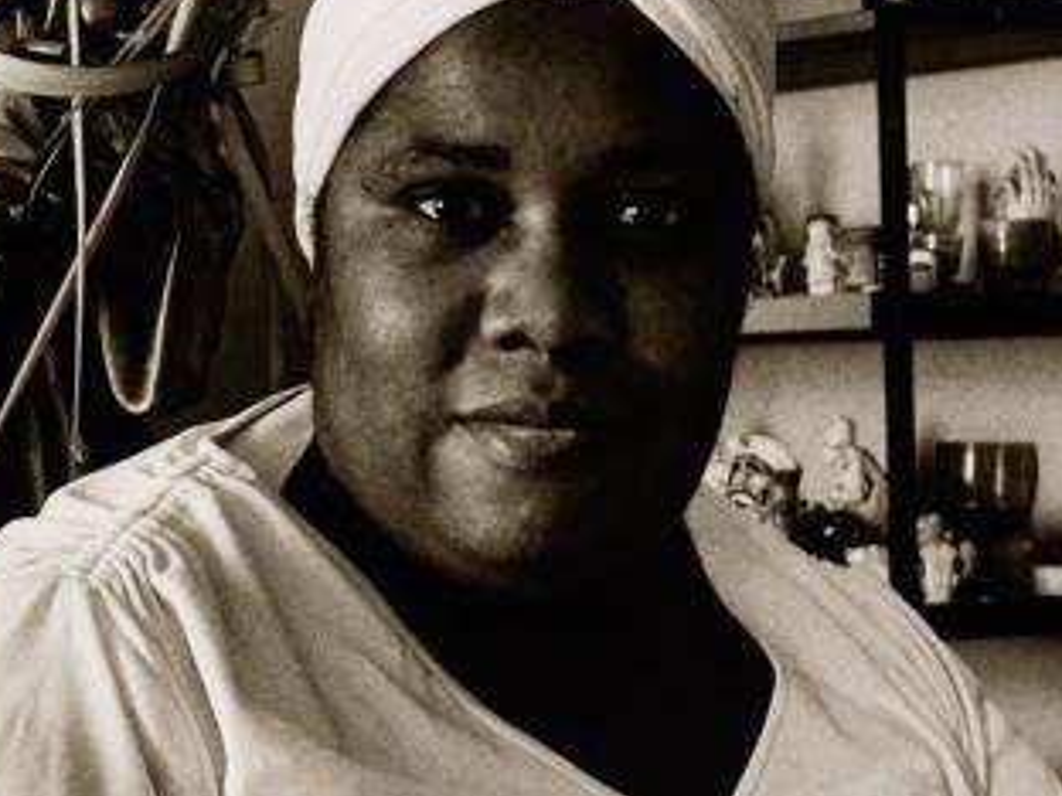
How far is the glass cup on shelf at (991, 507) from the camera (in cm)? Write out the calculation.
Edge pixels: (983, 439), (983, 593)
Real span ≈ 19.4 cm
Apparent span = 593 − 439 = 154 px
Focal length ≈ 2820 px
Depth = focal length × real span / apparent span = 2820 × 19.4 / 154 = 355.2 cm
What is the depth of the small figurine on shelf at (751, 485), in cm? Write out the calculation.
Edge pixels: (716, 453), (801, 504)
Real span ≈ 12.6 cm
Apparent span = √((801 − 716)² + (504 − 453)²) = 99 px
Depth = focal length × real span / apparent span = 2820 × 12.6 / 99 = 358.9 cm
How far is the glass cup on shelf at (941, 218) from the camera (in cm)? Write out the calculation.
Edge pixels: (941, 161), (940, 289)
Real span ≈ 16.6 cm
Apparent span = √((941 − 940)² + (289 − 161)²) = 128 px
Depth = focal length × real span / apparent span = 2820 × 16.6 / 128 = 365.7 cm
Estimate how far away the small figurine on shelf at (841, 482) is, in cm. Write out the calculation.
Edge pixels: (847, 416), (847, 564)
Real span ≈ 18.7 cm
Apparent span = 564 − 416 = 148 px
Depth = focal length × real span / apparent span = 2820 × 18.7 / 148 = 356.3 cm
